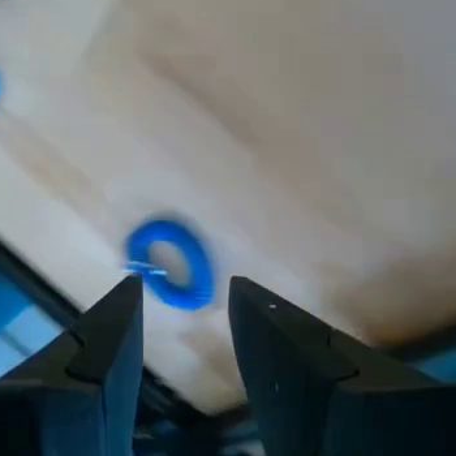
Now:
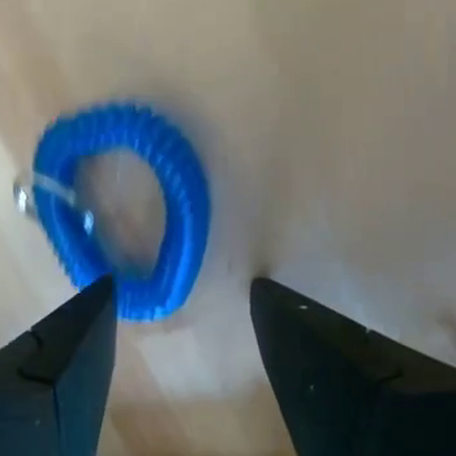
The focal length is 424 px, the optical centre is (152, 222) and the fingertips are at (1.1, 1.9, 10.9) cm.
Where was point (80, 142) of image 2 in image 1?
[145, 239]
